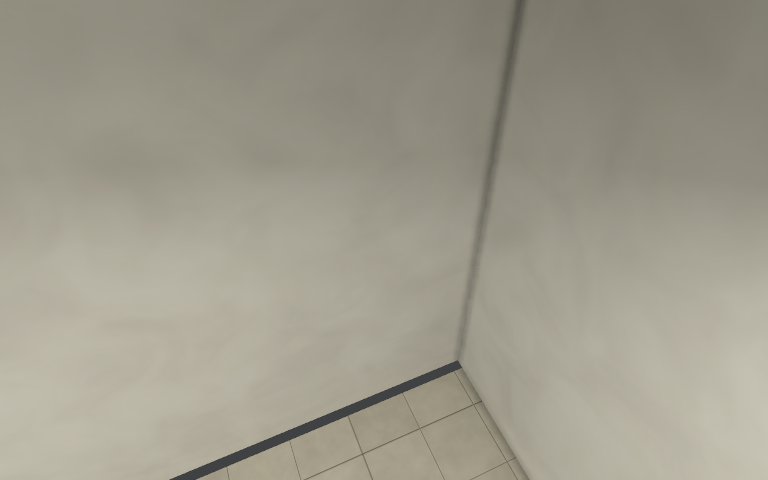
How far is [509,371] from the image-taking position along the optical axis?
1.985 metres

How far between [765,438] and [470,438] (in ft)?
4.818

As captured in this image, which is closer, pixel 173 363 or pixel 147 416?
pixel 173 363

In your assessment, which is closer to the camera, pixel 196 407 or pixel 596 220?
pixel 596 220

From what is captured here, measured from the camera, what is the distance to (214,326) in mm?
1598

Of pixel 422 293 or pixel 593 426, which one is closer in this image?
pixel 593 426

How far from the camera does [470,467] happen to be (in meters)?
2.174

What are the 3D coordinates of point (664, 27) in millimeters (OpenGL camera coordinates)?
(525, 398, -886)

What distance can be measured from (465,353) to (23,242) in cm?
189.8

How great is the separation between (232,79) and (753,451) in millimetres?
1374

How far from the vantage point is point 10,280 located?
118.3 centimetres

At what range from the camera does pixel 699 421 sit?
109.8cm

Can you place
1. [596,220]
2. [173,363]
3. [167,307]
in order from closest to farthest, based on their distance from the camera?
1. [596,220]
2. [167,307]
3. [173,363]

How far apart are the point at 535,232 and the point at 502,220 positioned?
185 millimetres

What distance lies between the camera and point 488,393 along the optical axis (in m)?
2.284

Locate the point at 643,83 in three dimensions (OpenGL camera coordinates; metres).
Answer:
(0.529, 0.319, -0.964)

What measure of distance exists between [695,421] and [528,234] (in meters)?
0.666

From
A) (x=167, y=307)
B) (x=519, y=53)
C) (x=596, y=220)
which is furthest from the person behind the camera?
(x=167, y=307)

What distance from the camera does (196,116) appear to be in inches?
43.06

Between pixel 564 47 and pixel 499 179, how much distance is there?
0.528 m

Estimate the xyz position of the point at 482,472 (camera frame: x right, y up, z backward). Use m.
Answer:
(0.449, -1.060, -2.158)

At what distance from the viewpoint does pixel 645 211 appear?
1059 mm

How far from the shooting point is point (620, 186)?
1105mm
